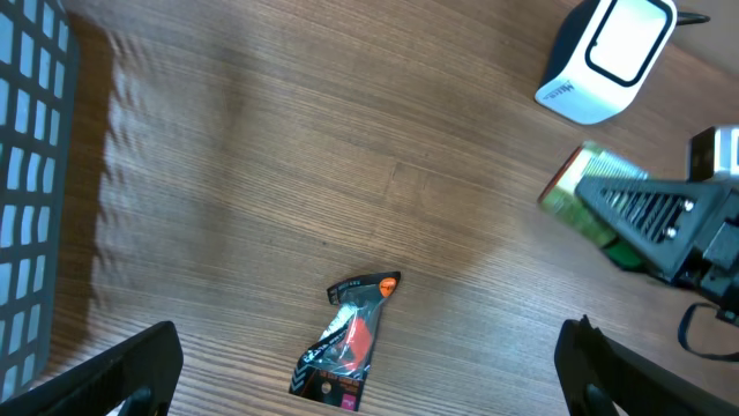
Operator: Which side of the fingers is the packet at [331, 369] on, and how far over?
Robot: 36 millimetres left
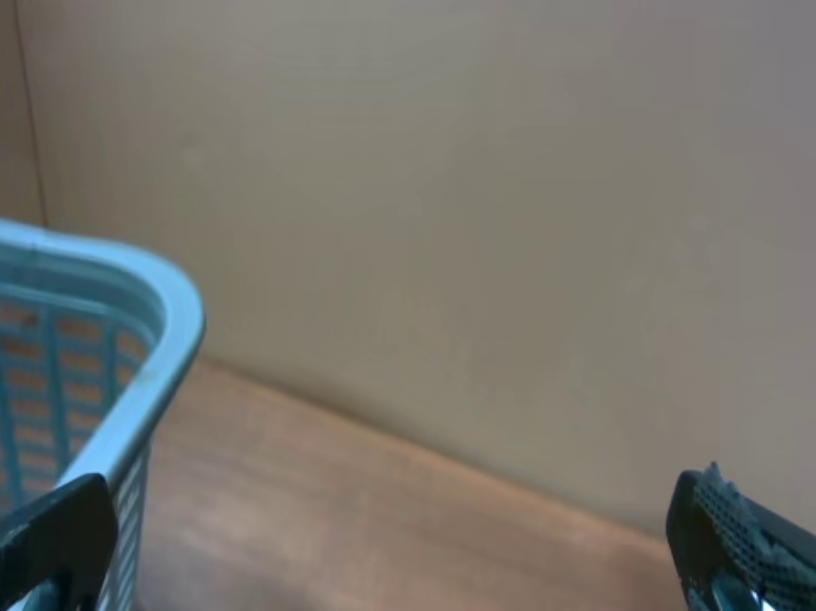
Operator: Which side of the fingers is the blue-grey basket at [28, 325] on, and how far over?
Robot: 209 millimetres left
